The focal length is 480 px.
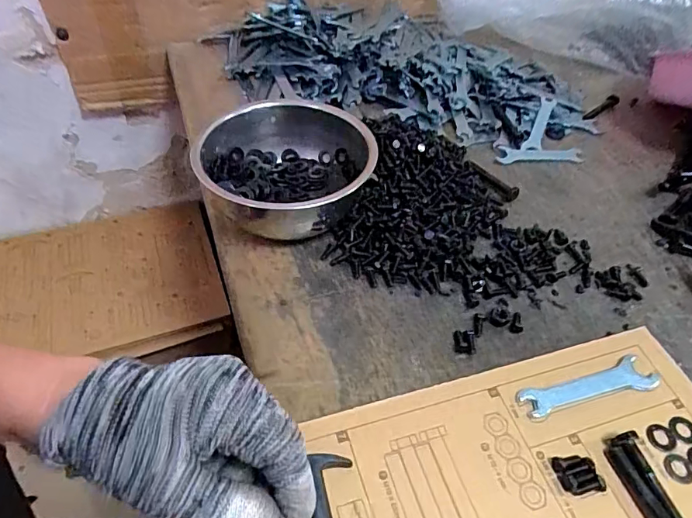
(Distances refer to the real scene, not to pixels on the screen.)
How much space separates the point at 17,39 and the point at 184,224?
372 millimetres

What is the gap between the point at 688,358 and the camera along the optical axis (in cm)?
41.7

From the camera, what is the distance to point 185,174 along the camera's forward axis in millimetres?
923

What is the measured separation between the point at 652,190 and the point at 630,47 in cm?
34.8

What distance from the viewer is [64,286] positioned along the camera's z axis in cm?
81.1

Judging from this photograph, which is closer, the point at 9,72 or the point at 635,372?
the point at 635,372

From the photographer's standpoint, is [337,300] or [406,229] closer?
[337,300]

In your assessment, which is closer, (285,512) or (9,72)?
(285,512)

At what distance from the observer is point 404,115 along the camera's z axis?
0.645 m

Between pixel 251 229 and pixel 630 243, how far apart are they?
39.6cm

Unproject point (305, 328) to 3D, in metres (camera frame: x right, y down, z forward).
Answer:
(-0.034, 0.059, 0.409)

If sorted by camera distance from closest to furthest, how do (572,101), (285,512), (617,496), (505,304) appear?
(285,512), (617,496), (505,304), (572,101)

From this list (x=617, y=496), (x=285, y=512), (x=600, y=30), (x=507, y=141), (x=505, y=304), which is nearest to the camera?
(x=285, y=512)

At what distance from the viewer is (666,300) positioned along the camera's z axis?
46.0cm

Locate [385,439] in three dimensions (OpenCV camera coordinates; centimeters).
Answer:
(2.6, 12.1, 32.4)

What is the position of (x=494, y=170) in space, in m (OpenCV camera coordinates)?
(0.179, -0.106, 0.580)

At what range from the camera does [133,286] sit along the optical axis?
32.58 inches

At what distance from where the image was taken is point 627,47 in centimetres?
79.2

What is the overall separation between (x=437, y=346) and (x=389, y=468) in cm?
12.2

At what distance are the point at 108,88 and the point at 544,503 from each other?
78.0cm

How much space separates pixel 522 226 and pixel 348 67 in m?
0.342

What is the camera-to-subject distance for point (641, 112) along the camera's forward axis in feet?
2.366

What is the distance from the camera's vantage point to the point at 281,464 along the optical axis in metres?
0.221
